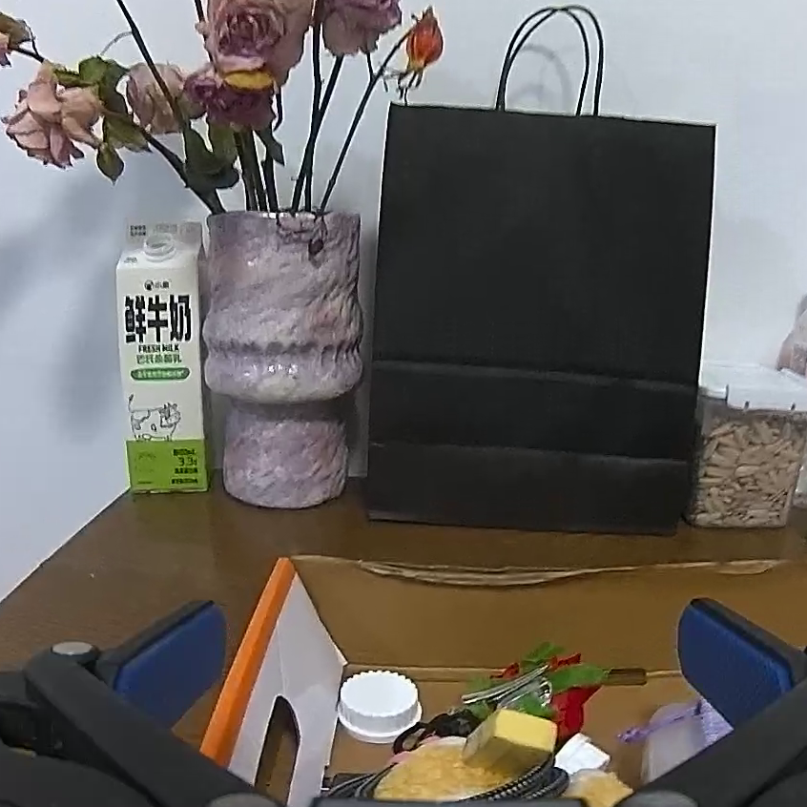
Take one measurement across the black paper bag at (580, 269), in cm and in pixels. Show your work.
Physical size ~ 24.7 cm
Opposite edges: (378, 255), (706, 279)
Size in pixels = sqrt((706 - 378)**2 + (279 - 255)**2) = 329 px
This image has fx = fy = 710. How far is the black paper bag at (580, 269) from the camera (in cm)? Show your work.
Depth = focal length * physical size / size in pixels = 710 * 24.7 / 329 = 53.3 cm
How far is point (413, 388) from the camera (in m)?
0.543
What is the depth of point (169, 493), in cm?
59.1
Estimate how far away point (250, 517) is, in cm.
55.6
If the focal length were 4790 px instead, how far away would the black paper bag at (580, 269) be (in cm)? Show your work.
Depth = focal length * physical size / size in pixels = 4790 * 24.7 / 329 = 359.6 cm
